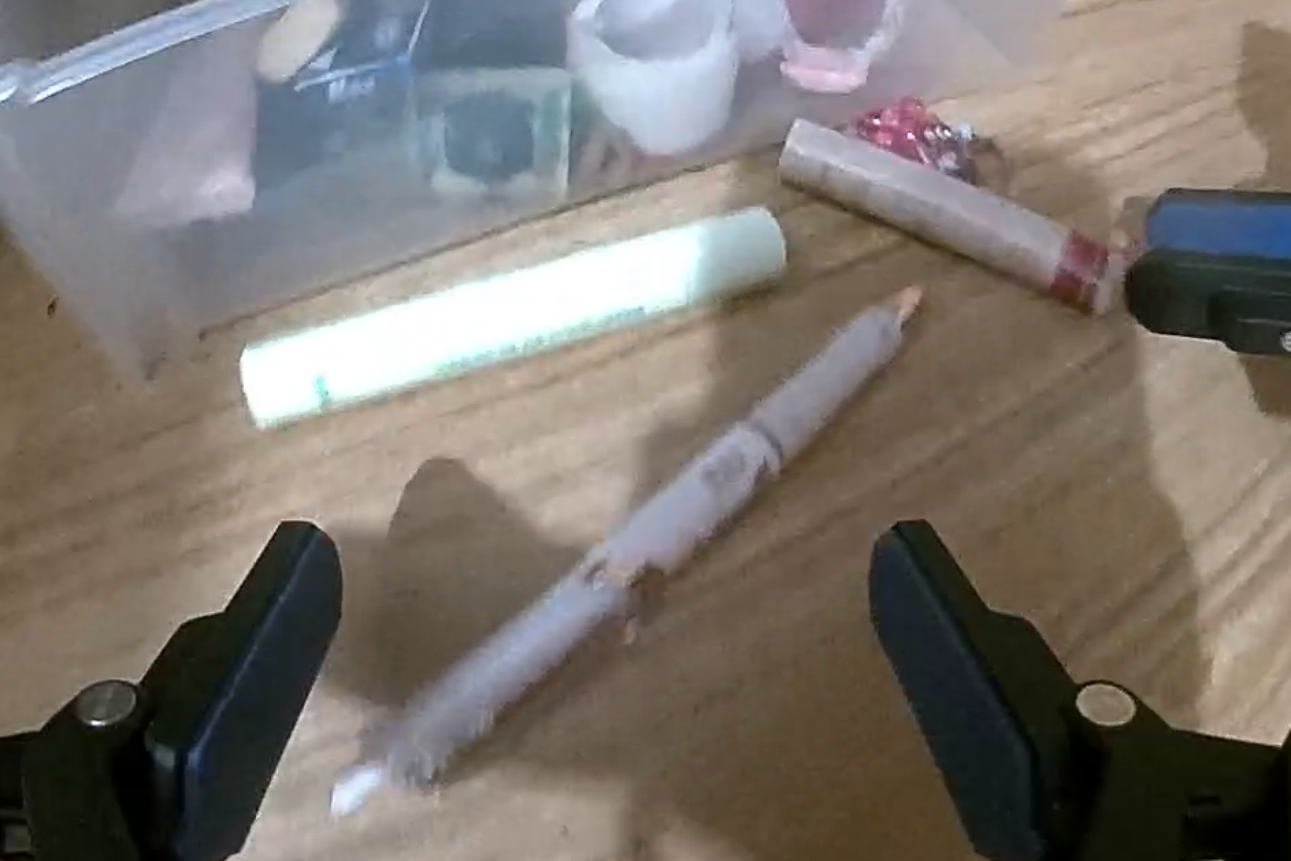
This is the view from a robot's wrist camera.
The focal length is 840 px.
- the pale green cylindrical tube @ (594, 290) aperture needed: 0.016 meters.
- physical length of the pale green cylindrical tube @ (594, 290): 0.108 meters.
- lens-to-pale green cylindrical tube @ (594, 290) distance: 0.157 meters.
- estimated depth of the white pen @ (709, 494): 0.141 meters.
